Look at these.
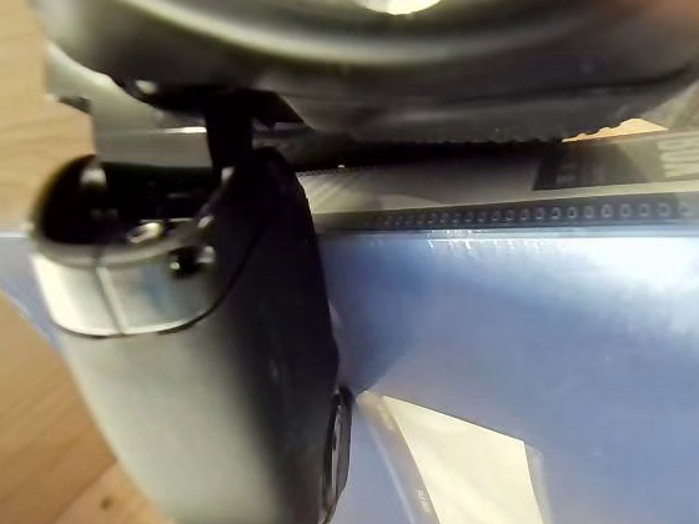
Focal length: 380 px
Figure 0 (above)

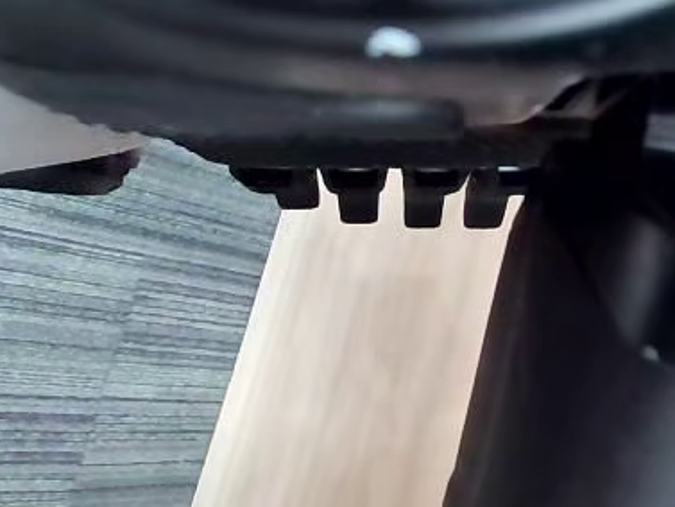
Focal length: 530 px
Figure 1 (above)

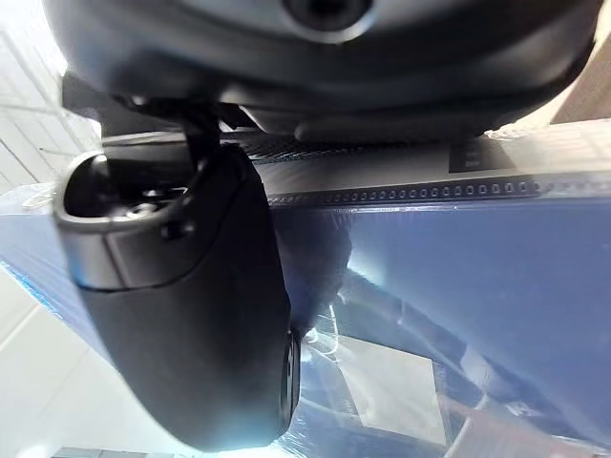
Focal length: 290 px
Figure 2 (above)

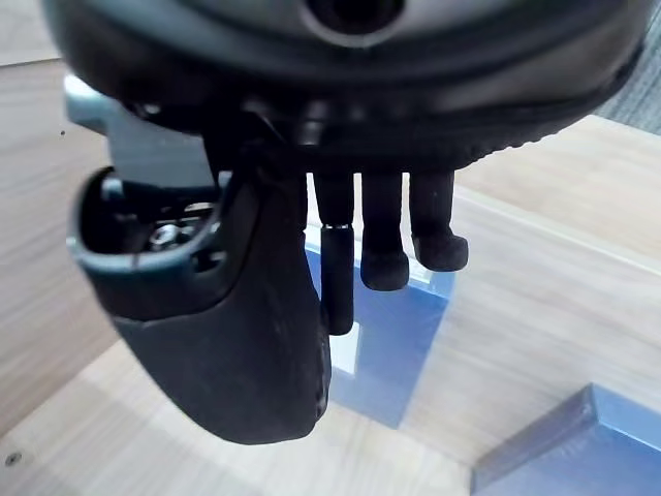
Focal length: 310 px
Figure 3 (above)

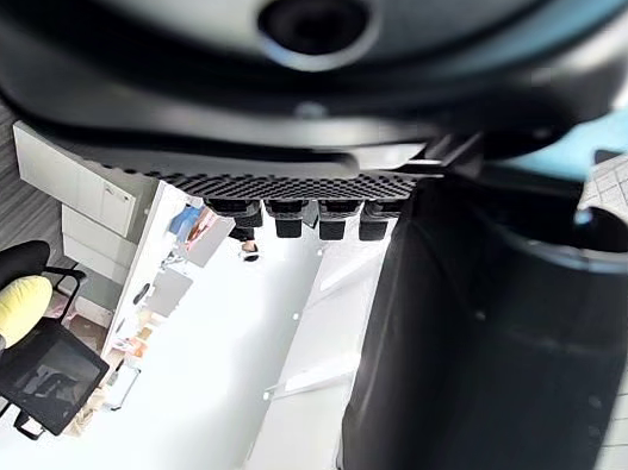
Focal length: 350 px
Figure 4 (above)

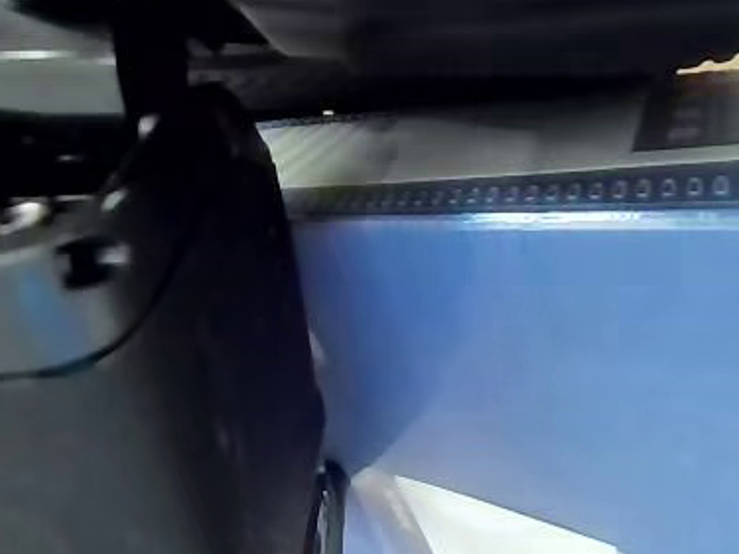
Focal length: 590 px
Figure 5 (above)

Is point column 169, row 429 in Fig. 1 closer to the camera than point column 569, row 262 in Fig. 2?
No

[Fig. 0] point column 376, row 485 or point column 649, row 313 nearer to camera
Point column 649, row 313

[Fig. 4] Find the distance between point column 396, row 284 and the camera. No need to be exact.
61 mm

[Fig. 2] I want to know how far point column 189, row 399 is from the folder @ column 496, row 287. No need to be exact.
82 mm

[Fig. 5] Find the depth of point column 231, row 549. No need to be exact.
64 mm

